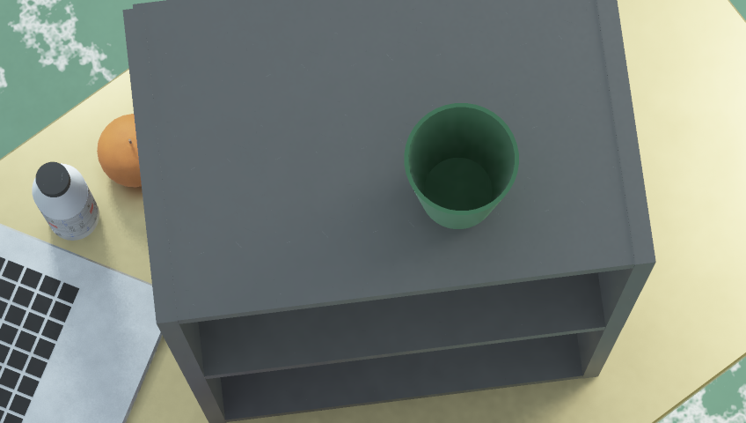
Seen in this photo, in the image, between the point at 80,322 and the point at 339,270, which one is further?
the point at 80,322

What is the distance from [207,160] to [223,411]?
535 mm

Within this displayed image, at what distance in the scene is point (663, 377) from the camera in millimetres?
2468

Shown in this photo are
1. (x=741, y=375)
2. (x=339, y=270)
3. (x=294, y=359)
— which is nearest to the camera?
(x=339, y=270)

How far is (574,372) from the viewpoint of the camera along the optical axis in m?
2.454

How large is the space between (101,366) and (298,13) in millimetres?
613

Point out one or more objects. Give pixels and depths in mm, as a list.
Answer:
- cup (461, 163): 1932 mm

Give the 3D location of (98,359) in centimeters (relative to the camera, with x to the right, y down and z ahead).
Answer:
(-25.8, 13.8, 246.4)

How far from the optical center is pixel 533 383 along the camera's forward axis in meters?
2.465

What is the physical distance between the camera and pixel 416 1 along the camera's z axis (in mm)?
1962

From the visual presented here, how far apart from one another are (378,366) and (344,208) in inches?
21.57

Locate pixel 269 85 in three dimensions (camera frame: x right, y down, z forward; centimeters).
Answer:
(-7.7, -9.3, 194.9)

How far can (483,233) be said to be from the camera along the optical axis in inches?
75.77

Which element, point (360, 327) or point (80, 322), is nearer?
point (360, 327)

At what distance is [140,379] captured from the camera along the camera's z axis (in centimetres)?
245.9

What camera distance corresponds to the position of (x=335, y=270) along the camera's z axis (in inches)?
75.58

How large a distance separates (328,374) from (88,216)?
268 millimetres

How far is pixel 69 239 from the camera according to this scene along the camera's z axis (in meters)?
2.496
